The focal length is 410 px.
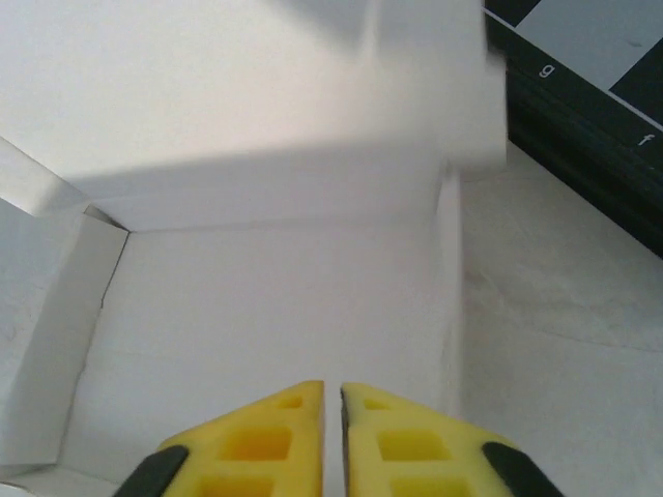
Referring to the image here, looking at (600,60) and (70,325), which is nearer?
(600,60)

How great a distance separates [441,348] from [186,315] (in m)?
0.14

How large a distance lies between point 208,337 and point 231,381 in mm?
27

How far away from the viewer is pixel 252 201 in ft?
0.68

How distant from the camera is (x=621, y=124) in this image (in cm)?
13.3

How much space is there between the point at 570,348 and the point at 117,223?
250 mm

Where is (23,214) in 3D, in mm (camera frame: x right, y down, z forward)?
(-214, -25, 285)

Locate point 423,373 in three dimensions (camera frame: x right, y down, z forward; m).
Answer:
(0.043, 0.055, 0.181)

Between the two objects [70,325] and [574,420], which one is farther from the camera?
[70,325]

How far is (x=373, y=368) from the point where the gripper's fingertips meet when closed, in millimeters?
99

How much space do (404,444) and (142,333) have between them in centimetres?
20.5

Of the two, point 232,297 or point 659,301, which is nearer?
point 659,301

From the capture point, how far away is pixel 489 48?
14.9 cm

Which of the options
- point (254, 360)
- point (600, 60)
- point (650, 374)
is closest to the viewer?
point (600, 60)

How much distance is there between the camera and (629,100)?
0.435 feet

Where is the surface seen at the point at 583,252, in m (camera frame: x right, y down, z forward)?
(0.107, 0.001, 0.168)

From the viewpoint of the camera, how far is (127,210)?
23.2 cm

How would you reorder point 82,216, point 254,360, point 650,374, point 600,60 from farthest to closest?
point 82,216, point 254,360, point 650,374, point 600,60

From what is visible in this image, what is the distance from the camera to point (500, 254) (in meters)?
0.18

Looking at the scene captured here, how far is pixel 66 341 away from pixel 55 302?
0.02 m

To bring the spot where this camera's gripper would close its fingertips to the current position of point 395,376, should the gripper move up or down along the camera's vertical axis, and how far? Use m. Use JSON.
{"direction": "down", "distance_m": 0.022}

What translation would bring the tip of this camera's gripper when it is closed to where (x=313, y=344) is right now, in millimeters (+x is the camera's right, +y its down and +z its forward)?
(-8, 11, 106)

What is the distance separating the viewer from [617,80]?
13.4 cm

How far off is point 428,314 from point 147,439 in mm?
169

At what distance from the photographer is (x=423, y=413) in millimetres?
73

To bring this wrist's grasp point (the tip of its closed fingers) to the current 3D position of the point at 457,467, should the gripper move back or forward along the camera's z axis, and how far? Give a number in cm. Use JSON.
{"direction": "back", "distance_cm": 3.5}

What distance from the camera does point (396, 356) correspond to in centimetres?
18.5
